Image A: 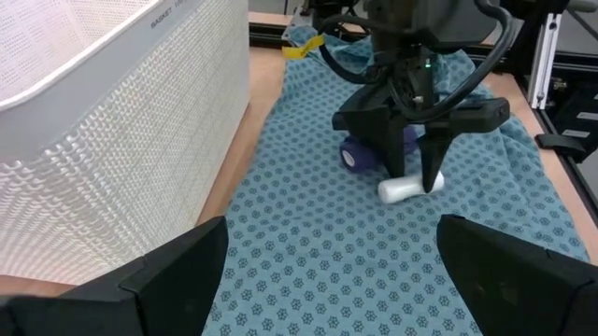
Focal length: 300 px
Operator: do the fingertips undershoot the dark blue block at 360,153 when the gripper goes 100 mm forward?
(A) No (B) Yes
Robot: B
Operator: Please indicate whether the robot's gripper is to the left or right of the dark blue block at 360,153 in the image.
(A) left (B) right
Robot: A
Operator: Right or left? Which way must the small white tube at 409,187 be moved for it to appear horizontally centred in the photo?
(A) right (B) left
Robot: B
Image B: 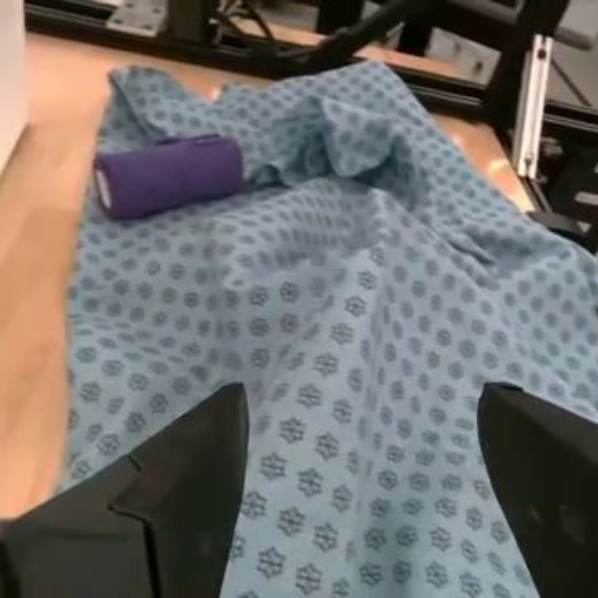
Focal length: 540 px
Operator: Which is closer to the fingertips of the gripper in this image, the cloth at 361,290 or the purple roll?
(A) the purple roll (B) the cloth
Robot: B
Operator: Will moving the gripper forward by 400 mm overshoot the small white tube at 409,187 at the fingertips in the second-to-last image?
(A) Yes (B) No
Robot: A
